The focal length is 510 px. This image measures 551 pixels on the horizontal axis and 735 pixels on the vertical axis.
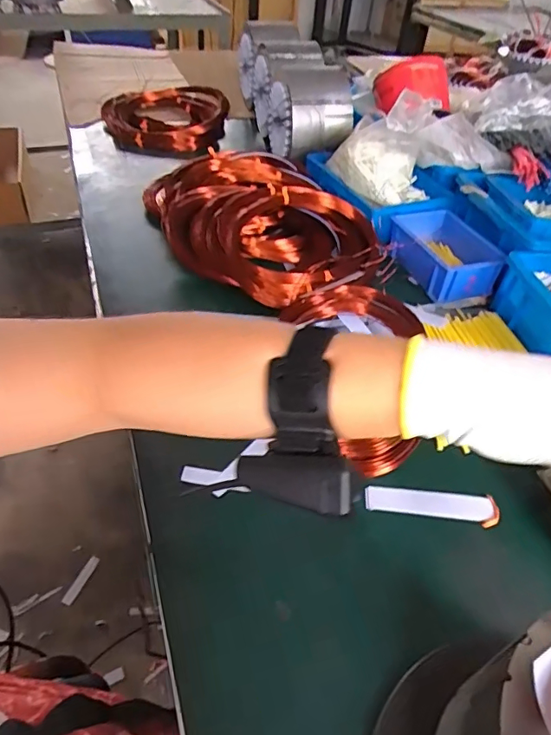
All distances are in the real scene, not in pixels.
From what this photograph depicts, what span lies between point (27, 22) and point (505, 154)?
145.5cm

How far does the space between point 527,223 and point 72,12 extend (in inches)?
60.03

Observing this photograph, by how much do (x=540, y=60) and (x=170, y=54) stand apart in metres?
0.969

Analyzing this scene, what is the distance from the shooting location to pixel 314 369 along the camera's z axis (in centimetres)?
27.2

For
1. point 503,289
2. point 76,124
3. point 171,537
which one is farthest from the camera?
point 76,124

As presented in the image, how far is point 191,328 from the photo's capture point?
0.981 ft

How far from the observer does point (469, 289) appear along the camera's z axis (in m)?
0.630

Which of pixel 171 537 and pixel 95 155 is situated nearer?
pixel 171 537

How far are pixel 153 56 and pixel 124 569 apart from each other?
1323 mm

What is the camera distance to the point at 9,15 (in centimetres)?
145.2

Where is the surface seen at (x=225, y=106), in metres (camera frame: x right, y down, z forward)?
(-0.099, -0.518, 1.003)

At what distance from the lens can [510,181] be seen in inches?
28.71

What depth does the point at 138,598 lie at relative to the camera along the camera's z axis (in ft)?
3.706

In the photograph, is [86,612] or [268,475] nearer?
[268,475]

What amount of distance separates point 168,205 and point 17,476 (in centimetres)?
98.4

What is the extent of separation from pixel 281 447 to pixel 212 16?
72.54 inches

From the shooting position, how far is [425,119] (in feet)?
2.463

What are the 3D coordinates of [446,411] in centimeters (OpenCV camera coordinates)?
(8.6, 2.2, 25.4)

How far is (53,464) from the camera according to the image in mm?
1369

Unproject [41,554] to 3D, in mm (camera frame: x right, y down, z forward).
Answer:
(-556, 443, 1199)

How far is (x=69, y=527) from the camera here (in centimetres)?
124.5

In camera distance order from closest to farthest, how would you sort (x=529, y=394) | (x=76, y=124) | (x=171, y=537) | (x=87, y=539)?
(x=529, y=394) < (x=171, y=537) < (x=76, y=124) < (x=87, y=539)

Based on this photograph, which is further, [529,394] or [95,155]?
[95,155]
